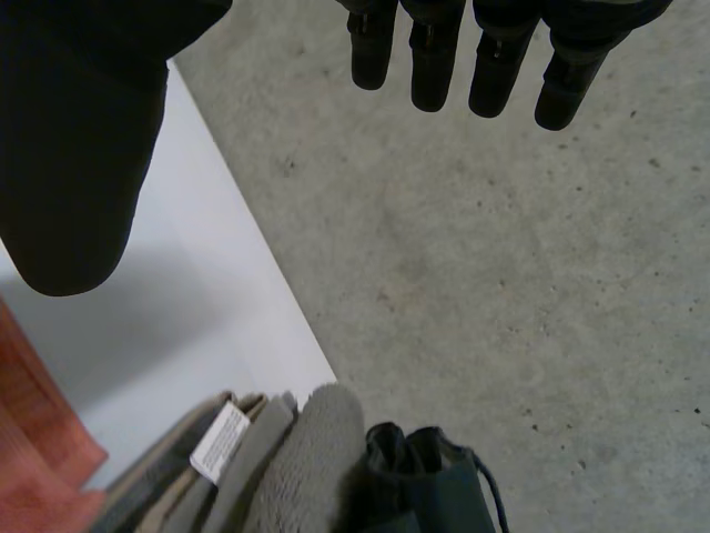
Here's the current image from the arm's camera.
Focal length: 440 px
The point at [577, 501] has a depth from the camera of 554 mm.
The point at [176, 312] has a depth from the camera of 354 mm.
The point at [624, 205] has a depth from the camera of 482 mm.
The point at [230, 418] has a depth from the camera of 236 mm.
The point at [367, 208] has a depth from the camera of 543 mm.
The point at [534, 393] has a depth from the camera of 541 mm.
